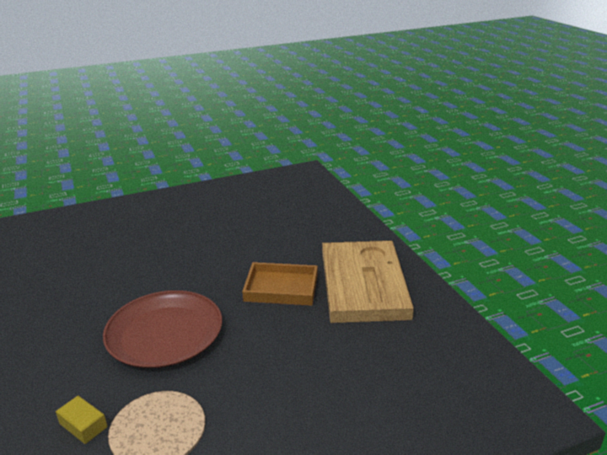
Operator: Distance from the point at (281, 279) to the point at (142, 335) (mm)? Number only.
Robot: 213
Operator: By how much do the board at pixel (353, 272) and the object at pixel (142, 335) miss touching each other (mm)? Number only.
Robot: 142
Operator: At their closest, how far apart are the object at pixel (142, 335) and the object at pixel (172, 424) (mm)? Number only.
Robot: 32
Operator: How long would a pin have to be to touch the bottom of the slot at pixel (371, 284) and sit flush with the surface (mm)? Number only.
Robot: 9
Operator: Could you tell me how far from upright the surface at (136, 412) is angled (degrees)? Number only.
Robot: 90
